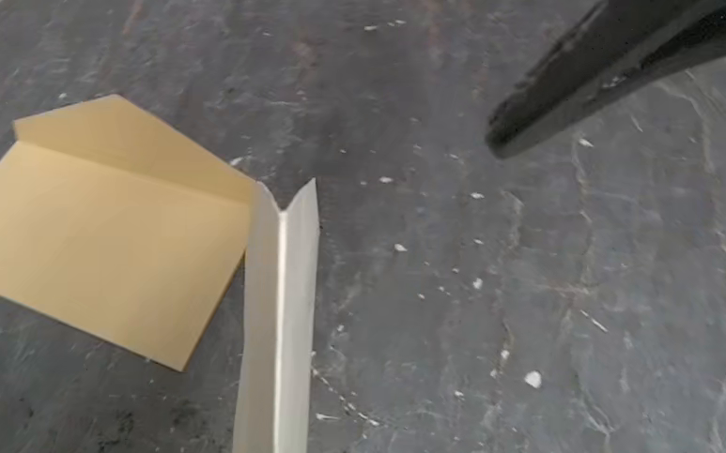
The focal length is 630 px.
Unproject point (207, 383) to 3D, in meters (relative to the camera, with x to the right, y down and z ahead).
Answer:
(-0.085, 0.077, 0.336)

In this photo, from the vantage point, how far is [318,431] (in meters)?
0.32

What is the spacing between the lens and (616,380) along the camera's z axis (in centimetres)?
32.9

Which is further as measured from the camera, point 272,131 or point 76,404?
point 272,131

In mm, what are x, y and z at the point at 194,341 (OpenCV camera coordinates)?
(-96, 59, 350)

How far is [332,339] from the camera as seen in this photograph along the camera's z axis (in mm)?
345

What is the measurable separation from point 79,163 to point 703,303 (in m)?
0.40

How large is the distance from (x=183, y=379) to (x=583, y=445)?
19.8cm

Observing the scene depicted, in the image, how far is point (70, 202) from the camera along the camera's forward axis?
415mm

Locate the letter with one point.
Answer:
(279, 338)

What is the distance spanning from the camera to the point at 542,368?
334 millimetres

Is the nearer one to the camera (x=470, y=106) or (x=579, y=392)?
(x=579, y=392)

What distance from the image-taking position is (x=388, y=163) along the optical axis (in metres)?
0.42

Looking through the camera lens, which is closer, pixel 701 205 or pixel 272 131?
pixel 701 205

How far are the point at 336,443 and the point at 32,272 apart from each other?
221 mm

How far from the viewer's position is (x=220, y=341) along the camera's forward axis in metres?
0.35

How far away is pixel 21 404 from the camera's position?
0.33m

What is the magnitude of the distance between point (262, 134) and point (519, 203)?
0.584ft
